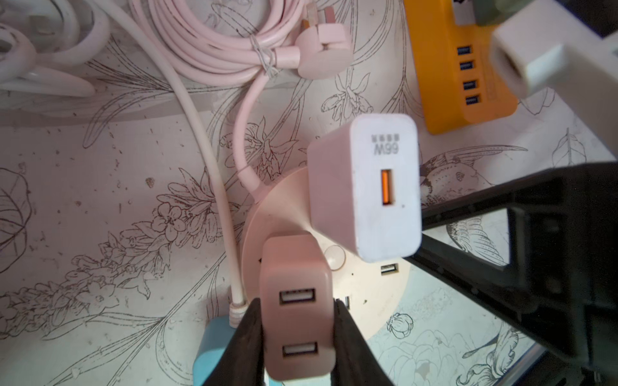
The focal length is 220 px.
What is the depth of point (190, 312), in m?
0.144
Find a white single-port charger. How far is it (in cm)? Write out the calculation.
Pixel: (384, 187)
Edge pixels: (360, 115), (367, 261)
Span in the image = √((367 - 360)² + (261 - 115)²) = 146 px
True span ≈ 4.8 cm
Distance = focal length · true span / span in the image = 220 · 4.8 / 146 = 7.2 cm
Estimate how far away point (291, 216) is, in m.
0.120
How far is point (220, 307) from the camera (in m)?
0.147
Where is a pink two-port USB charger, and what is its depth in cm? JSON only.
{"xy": [297, 334], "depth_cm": 7.6}
